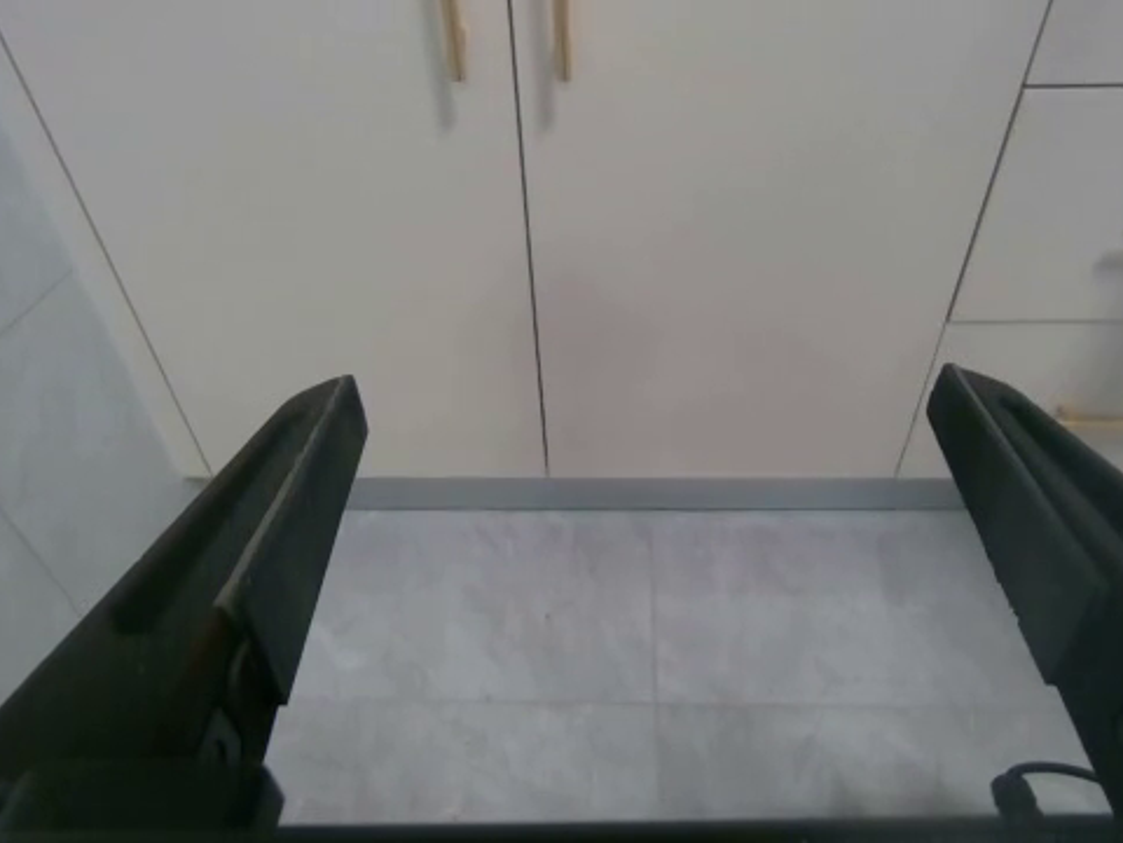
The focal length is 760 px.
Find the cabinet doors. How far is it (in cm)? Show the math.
Position in the image: (759, 235)
Endpoints: (532, 237), (969, 237)
Size in the image = 969 - 532 = 437 px
Real size ≈ 40.5 cm
Depth = focal length × real size / size in the image = 760 × 40.5 / 437 = 70.4 cm
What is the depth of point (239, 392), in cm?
81.7
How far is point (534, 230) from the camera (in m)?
0.70
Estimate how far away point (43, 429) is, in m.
0.67
